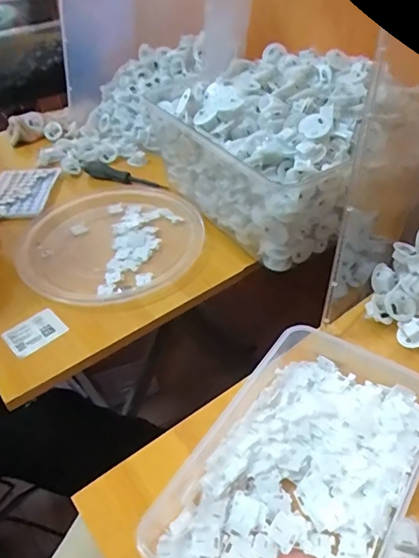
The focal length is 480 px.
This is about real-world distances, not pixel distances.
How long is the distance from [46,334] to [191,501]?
24.5cm

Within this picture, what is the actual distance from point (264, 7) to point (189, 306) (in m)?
0.54

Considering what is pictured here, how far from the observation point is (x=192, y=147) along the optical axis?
1.951 feet

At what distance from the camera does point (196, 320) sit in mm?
914

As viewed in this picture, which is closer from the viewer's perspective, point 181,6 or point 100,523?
point 100,523

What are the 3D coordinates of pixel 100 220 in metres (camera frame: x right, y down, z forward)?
(-0.154, -0.083, 0.678)

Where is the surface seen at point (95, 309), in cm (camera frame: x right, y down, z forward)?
(-12.5, 3.3, 52.8)

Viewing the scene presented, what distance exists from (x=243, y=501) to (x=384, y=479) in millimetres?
108

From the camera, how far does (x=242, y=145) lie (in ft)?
1.72

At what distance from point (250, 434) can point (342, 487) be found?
0.08 m

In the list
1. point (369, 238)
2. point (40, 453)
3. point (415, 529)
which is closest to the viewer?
point (415, 529)

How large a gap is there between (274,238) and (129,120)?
1.515 ft

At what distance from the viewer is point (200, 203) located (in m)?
0.65

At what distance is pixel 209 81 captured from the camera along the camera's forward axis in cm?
66.4

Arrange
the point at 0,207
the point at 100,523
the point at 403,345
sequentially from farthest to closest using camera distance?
the point at 0,207, the point at 403,345, the point at 100,523

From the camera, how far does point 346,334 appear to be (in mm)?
495

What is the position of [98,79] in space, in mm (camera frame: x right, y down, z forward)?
(-227, -409, 984)

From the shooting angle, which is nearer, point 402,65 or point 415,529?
point 415,529

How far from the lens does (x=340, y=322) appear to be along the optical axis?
504 millimetres

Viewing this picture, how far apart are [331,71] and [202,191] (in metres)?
0.22

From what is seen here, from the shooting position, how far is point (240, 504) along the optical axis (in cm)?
36.1

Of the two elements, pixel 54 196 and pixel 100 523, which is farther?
pixel 54 196

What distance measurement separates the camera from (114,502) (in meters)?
0.39
